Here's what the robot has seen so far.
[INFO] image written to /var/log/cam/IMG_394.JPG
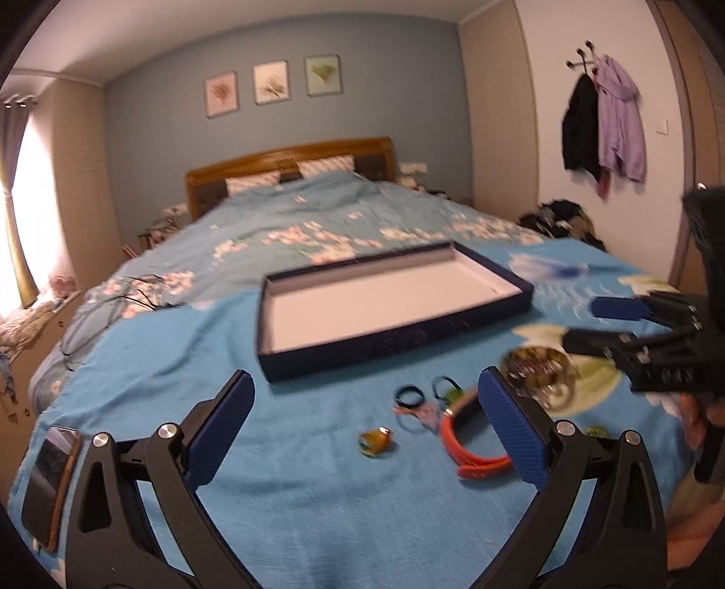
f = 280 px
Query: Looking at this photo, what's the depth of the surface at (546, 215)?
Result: 1.441 metres
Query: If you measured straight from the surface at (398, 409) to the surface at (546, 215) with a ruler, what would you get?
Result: 1.765 metres
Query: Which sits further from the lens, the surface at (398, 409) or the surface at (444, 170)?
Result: The surface at (444, 170)
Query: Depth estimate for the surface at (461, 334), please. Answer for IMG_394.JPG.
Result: 0.266 metres
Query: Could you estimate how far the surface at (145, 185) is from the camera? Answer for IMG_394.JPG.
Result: 1.846 metres
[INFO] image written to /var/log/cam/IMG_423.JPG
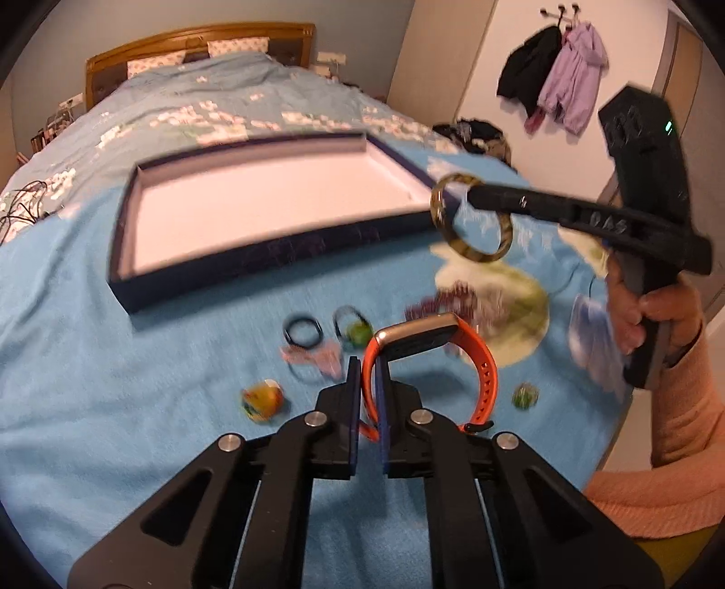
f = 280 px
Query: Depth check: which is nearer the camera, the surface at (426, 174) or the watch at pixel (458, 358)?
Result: The watch at pixel (458, 358)
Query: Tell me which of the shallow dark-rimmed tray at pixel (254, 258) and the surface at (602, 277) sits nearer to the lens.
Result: The shallow dark-rimmed tray at pixel (254, 258)
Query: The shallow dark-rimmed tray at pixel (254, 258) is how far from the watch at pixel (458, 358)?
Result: 0.153 metres
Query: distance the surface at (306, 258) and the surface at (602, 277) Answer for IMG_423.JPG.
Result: 0.399 metres
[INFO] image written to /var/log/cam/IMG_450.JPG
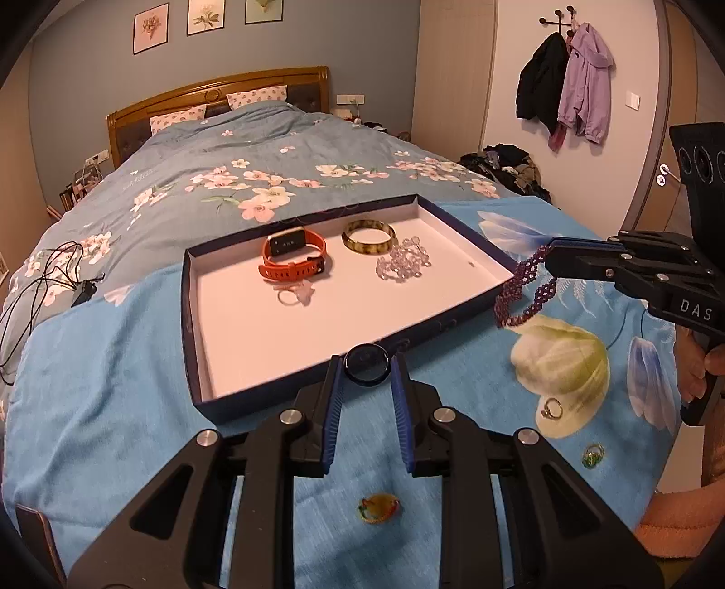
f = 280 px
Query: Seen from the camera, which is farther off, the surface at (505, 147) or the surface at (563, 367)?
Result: The surface at (505, 147)
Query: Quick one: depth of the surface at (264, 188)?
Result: 0.558 metres
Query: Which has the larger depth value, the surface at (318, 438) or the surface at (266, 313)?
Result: The surface at (266, 313)
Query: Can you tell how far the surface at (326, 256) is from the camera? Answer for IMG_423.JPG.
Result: 0.209 metres
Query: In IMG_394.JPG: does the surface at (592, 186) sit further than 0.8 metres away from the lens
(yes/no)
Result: Yes
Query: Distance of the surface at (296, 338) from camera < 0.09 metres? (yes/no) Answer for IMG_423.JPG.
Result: No
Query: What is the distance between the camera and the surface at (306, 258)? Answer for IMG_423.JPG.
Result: 0.203 metres
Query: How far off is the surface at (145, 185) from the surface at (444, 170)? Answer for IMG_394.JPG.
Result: 2.871 metres
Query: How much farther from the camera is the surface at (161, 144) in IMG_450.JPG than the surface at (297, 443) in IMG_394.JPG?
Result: 0.975 metres
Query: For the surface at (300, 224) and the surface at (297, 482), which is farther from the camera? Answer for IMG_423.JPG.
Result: The surface at (300, 224)
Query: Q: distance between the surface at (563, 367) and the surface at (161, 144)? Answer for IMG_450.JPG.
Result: 1.924 metres
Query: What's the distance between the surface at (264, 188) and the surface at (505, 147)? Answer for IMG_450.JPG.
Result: 1.566 metres
